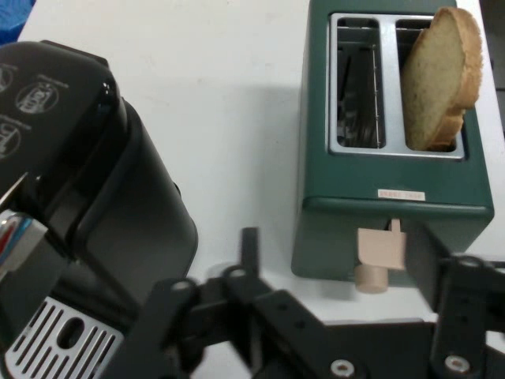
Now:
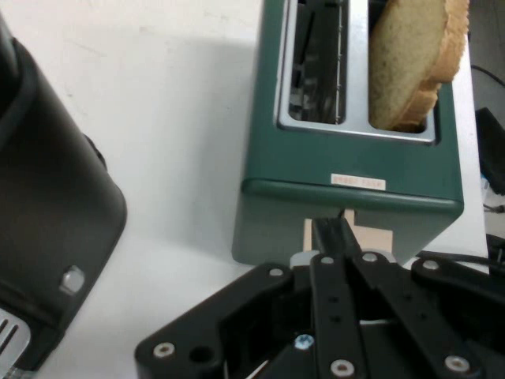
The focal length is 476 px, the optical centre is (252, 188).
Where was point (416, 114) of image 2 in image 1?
[446, 136]
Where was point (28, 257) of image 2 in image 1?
[131, 271]
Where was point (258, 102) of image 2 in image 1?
[310, 134]
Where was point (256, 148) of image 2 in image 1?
[312, 172]
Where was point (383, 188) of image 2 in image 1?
[423, 199]
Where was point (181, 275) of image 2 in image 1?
hidden
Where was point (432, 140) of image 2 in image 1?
[462, 156]
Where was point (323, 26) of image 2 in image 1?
[358, 67]
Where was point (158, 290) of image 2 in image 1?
hidden
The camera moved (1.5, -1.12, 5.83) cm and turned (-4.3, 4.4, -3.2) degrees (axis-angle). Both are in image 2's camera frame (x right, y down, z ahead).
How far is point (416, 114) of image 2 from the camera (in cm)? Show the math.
In image 1: (446, 136)
Lens distortion: small
Corrected for the turn = (446, 136) rotated by (4.3, -4.4, 3.2) degrees = (410, 111)
Disparity in x = 410 - 416 = -6 px, too small to triangulate
Depth by eye ≈ 27.8 cm
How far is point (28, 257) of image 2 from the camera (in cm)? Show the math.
In image 1: (131, 271)
Lens distortion: small
Corrected for the turn = (131, 271) rotated by (4.3, -4.4, 3.2) degrees = (89, 228)
Disparity in x = 89 - 28 = 61 px
Pixels from centre = 89 - 252 = -163 px
Depth = (focal length * move right - pixels from centre * move ahead) / disparity = (476 * 1.5 - (-163) * 5.83) / 61 = (714 - (-950.29)) / 61 = 1664.29 / 61 = 27.3 cm
